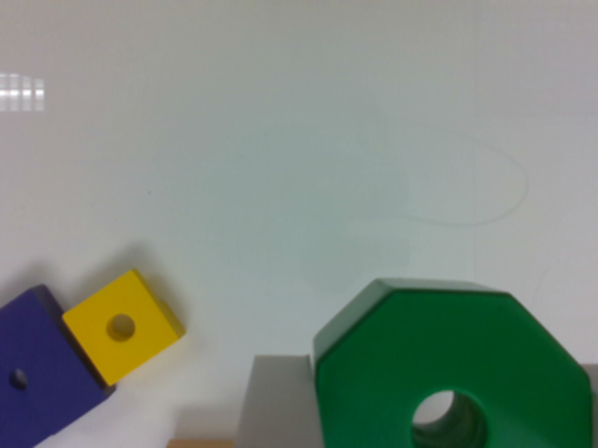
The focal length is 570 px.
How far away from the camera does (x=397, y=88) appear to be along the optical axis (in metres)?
0.35

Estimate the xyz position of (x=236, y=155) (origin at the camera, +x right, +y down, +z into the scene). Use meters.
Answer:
(-0.039, -0.041, 0.349)

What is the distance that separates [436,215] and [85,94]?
0.23 m

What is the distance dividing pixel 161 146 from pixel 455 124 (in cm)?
17.9

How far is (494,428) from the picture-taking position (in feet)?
0.35

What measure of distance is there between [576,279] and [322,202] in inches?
6.40

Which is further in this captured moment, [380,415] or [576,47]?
[576,47]

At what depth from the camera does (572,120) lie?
35.0 centimetres

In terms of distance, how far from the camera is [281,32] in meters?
0.35

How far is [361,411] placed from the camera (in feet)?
0.35

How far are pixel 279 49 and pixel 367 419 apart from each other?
11.07 inches

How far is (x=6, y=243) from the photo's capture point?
1.153ft

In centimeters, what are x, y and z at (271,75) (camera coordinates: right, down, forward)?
(-1.7, -8.9, 34.8)

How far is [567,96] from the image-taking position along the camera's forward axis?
0.35m

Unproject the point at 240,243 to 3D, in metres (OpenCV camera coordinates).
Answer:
(-0.037, 0.013, 0.351)

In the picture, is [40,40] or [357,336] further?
[40,40]

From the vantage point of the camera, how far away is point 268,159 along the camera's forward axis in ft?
1.15

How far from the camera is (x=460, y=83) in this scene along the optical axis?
1.144 ft

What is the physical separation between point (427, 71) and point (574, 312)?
173mm

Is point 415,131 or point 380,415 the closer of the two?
point 380,415

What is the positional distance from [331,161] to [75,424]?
0.739 ft
